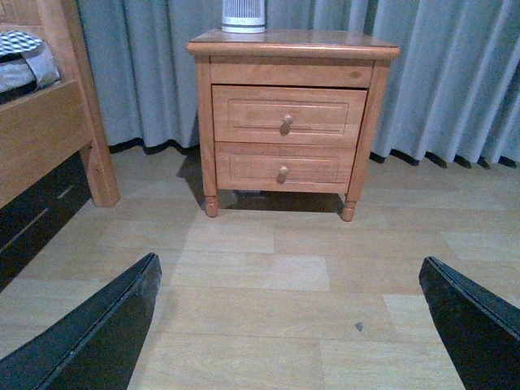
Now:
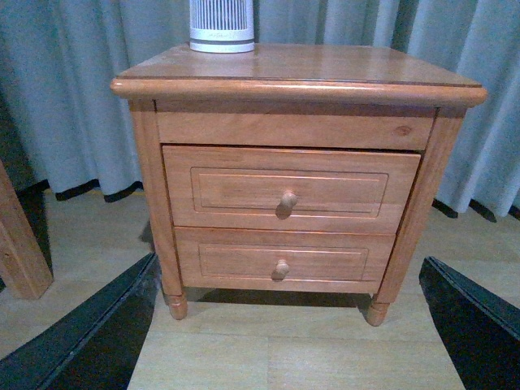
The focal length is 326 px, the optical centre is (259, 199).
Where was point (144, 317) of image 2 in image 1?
on the gripper
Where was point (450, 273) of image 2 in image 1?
on the gripper
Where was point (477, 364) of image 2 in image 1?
on the gripper
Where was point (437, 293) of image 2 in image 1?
on the gripper
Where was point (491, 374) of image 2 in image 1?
on the gripper
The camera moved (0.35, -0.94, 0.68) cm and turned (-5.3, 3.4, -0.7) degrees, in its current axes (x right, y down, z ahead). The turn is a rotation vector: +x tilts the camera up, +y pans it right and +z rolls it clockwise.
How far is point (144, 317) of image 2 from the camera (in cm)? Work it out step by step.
Same point in image 1: it moves with the camera, so can't triangulate
Depth: about 9.0 cm
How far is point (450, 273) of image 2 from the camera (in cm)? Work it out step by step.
Same point in image 1: it moves with the camera, so can't triangulate
Depth: about 8.9 cm
